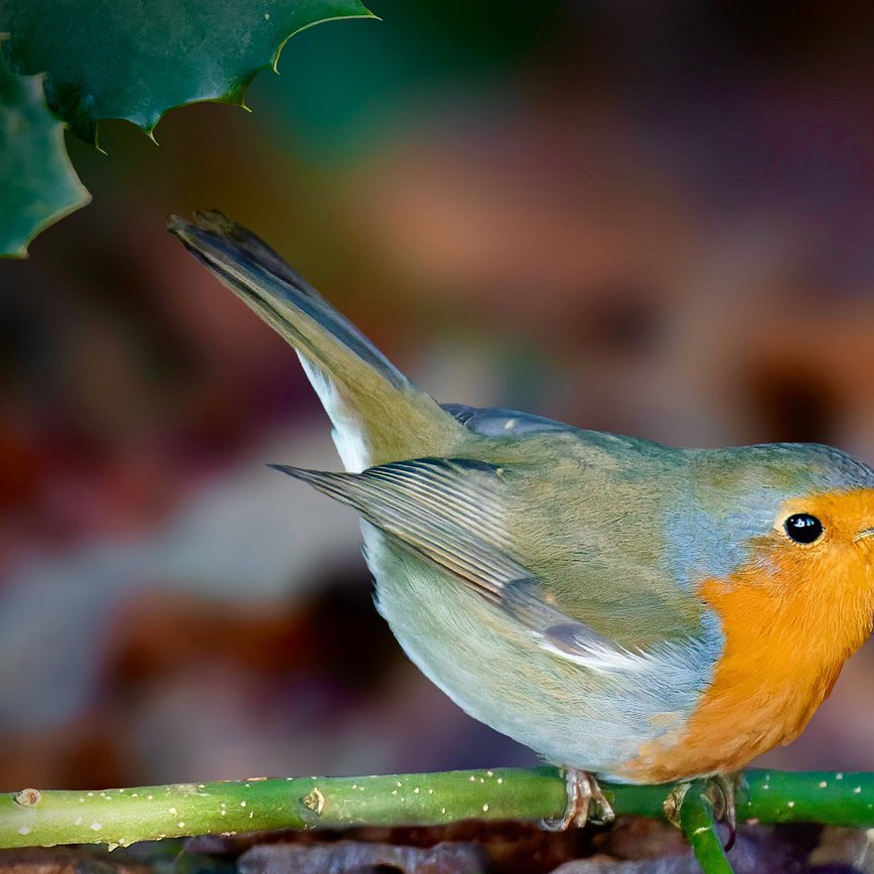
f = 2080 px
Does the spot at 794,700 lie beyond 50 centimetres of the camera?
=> no
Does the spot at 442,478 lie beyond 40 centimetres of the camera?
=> no
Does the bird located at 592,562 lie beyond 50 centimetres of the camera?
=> no
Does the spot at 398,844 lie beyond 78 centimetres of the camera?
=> no
